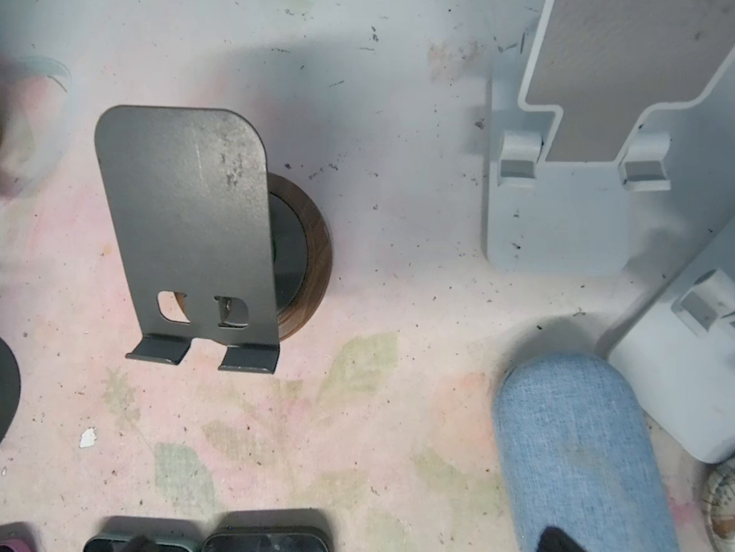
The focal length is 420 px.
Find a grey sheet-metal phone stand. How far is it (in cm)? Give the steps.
Pixel: (182, 161)
Edges: (176, 108), (195, 337)
Size in pixels = √((195 − 176)² + (337 − 108)²) = 230 px
Physical size ≈ 9.1 cm
Distance from the camera = focal length × physical size / size in pixels = 420 × 9.1 / 230 = 16.6 cm
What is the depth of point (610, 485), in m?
0.176
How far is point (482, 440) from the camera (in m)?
0.217
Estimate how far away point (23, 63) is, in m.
0.274
